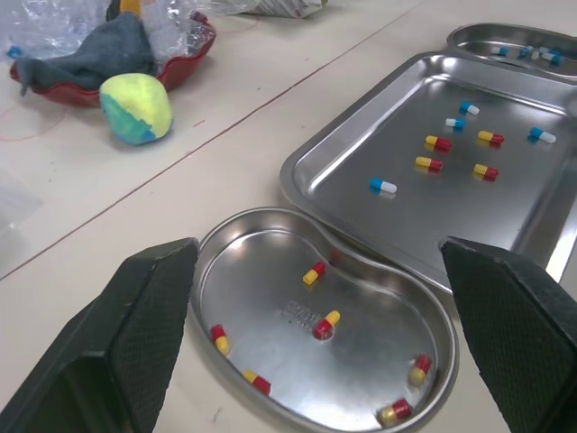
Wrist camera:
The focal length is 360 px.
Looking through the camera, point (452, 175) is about 313 mm away.
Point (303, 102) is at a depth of 401 mm.
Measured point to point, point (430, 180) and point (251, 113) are 204 mm apart.
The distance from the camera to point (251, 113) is 393 mm.
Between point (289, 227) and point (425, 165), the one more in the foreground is point (289, 227).
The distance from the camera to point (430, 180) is 310 mm.
